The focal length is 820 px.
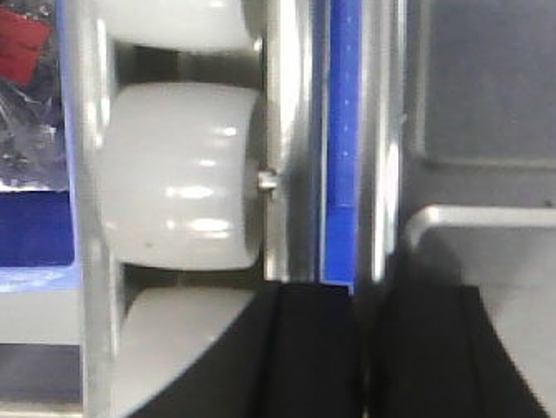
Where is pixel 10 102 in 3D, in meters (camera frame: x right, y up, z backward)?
(-0.198, 0.081, -0.634)

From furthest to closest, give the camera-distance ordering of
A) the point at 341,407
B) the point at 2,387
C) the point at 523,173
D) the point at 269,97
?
the point at 2,387, the point at 269,97, the point at 523,173, the point at 341,407

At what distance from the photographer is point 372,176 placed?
11.6cm

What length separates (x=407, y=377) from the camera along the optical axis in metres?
0.089

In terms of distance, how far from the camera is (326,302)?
0.351 ft

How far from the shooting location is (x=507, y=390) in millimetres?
87

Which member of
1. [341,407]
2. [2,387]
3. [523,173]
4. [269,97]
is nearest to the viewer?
[341,407]

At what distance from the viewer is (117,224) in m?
0.139

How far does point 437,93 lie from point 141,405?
6.1cm

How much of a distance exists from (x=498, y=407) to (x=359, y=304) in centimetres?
3.1

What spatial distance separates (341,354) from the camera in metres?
0.098

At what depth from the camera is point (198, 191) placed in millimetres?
136

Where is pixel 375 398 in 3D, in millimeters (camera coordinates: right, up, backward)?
(11, -21, -90)

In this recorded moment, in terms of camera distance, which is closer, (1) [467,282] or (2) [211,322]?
(1) [467,282]

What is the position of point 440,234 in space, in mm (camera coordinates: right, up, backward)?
(24, -4, -118)

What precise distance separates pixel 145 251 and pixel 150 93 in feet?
0.087

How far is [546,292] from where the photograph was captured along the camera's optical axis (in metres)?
0.120

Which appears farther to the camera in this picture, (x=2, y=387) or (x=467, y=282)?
(x=2, y=387)

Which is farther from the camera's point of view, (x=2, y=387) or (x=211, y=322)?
(x=2, y=387)

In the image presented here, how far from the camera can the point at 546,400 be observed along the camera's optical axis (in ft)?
0.425

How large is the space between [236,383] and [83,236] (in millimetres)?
71

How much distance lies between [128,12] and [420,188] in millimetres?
54

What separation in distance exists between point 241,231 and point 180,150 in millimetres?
17
